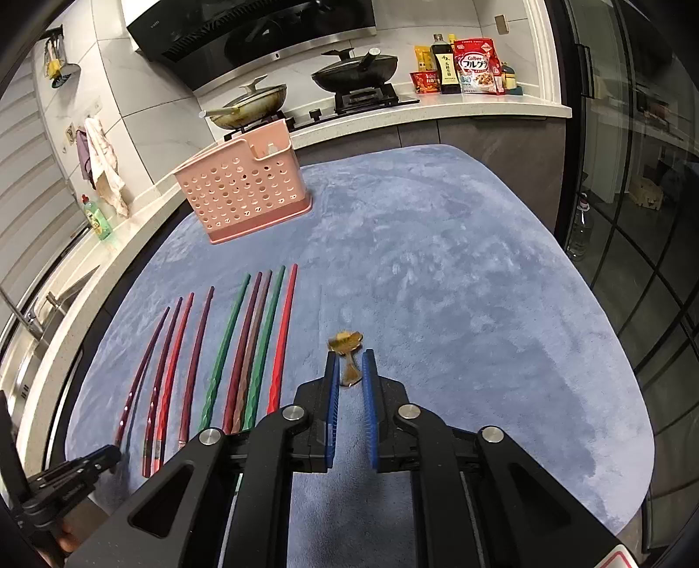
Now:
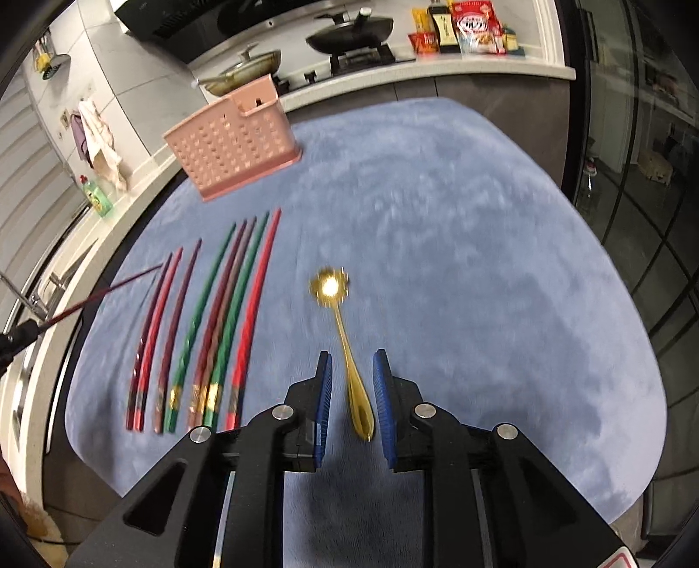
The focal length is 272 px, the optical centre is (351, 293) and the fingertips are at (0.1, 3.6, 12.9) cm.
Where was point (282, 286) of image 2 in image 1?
[306, 348]
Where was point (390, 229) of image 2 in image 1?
[409, 295]
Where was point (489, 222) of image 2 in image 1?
[500, 287]
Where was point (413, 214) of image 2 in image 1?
[430, 279]
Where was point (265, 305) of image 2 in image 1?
[290, 367]
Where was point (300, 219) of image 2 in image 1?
[318, 277]
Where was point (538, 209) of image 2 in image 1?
[544, 272]
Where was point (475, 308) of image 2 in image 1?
[490, 373]
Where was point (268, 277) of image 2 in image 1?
[291, 337]
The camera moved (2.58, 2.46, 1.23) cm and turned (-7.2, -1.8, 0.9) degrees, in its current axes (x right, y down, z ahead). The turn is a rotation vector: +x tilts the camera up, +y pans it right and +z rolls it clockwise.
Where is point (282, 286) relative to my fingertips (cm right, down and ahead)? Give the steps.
Match in image 1: (306, 348)
Lens distortion: small
With the camera's turn undone = (306, 348) rotated by (7.2, 1.8, -0.9) degrees = (316, 314)
Parallax in x = 316 - 282 = 34 px
Pixels from centre = 316 - 351 = -35 px
Depth = (focal length * move right - pixels from centre * move ahead) / parallax = (272 * 2.58 - (-35) * 1.23) / 34 = (701.76 - (-43.05)) / 34 = 744.81 / 34 = 21.9 cm
Right of the camera = (x - centre x) * depth / focal length = (282 - 351) * 21.9 / 272 = -5.6 cm
Down from the camera = (y - centre y) * depth / focal length = (286 - 293) * 21.9 / 272 = -0.6 cm
Offset = (right, down, depth) - fingertips = (-5.6, -0.6, 21.9) - (0.1, 3.6, 12.9) = (-5.7, -4.2, 9.0) cm
If I closed now, would that point be between the fingertips? no
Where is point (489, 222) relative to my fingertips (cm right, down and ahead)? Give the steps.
Match in image 1: (500, 287)
Lens distortion: too large to triangulate
Depth: about 19.4 cm
Right of the camera: about 11.1 cm
Down from the camera: about -5.8 cm
Offset = (right, down, depth) - fingertips = (11.1, -5.8, 19.4) - (0.1, 3.6, 12.9) = (11.0, -9.4, 6.5) cm
If I closed now, would that point be between the fingertips? no
